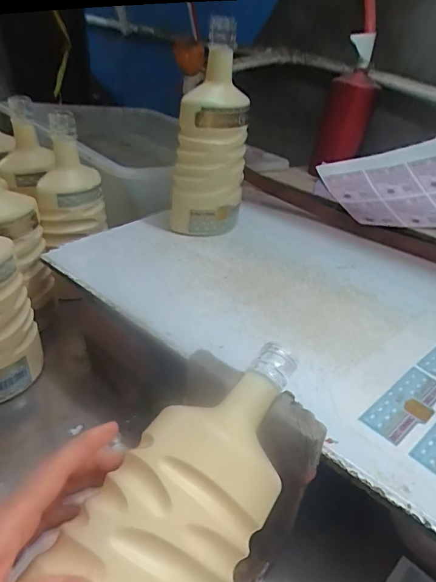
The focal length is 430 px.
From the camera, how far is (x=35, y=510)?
0.240m

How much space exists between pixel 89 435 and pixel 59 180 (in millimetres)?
364

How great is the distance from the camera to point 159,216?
2.118ft

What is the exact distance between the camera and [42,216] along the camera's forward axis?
1.808 ft

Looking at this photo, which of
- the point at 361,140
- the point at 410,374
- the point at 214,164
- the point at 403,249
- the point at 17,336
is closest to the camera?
the point at 410,374

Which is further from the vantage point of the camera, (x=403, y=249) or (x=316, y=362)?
(x=403, y=249)

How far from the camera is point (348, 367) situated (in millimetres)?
398

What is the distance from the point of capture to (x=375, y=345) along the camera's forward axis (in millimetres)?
425

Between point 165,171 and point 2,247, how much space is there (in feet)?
0.850

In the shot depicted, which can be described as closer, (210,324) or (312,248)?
(210,324)

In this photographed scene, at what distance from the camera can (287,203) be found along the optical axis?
2.312 feet

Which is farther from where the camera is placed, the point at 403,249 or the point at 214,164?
the point at 403,249

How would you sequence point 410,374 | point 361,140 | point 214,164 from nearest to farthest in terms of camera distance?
point 410,374, point 214,164, point 361,140

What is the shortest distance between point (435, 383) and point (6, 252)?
16.43 inches

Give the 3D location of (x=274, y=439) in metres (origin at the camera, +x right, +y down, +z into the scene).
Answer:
(0.040, 0.106, 0.309)

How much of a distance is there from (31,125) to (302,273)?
0.373 metres

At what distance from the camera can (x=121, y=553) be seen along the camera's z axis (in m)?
0.232

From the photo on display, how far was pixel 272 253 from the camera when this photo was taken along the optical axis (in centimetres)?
56.3

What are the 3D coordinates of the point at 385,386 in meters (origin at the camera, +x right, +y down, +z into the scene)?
(0.148, 0.084, 0.380)

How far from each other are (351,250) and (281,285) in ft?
0.456

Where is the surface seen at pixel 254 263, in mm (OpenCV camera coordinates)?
(46, -34, 543)

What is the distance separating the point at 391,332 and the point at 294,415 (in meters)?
0.191

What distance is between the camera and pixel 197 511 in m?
0.249
